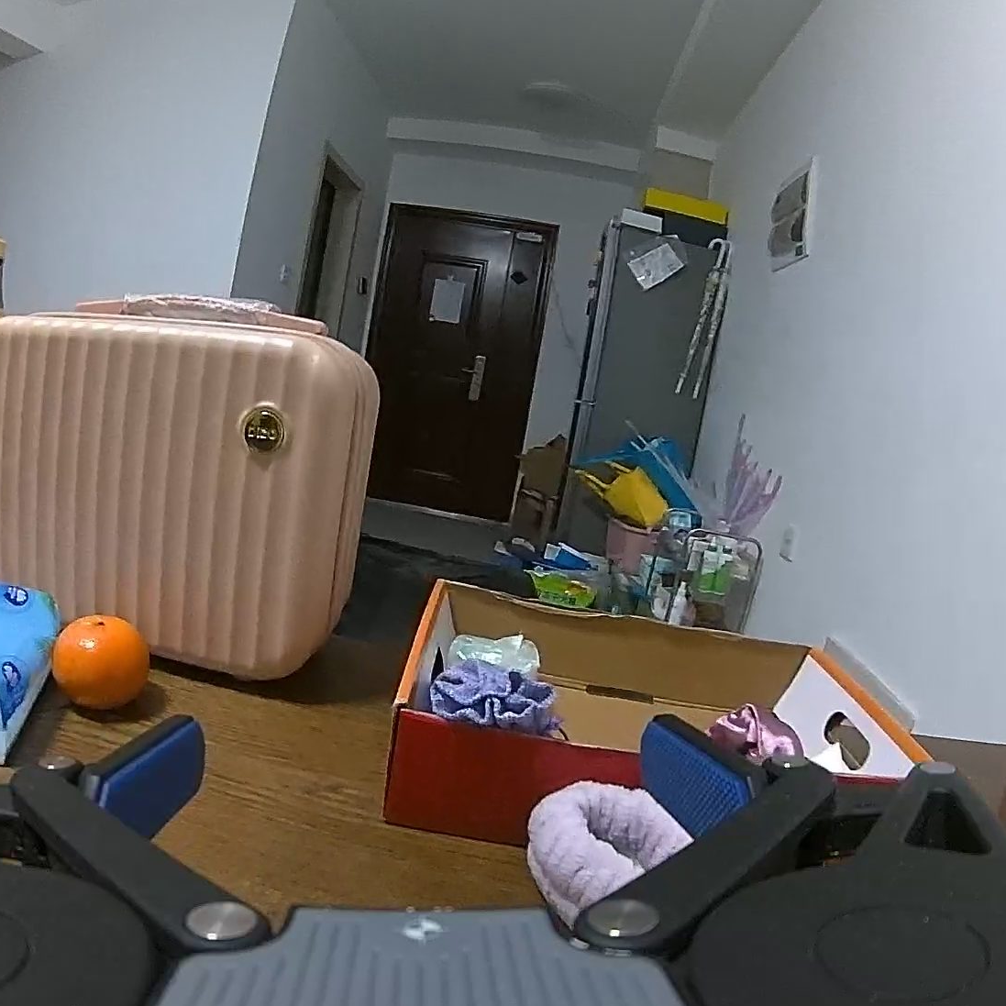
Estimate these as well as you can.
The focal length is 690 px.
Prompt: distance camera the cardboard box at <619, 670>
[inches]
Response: 21.2 in

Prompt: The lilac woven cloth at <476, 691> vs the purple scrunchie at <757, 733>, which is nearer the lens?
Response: the lilac woven cloth

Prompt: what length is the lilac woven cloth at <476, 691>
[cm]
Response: 5.8 cm

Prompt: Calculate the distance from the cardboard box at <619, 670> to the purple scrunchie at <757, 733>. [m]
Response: 0.165 m

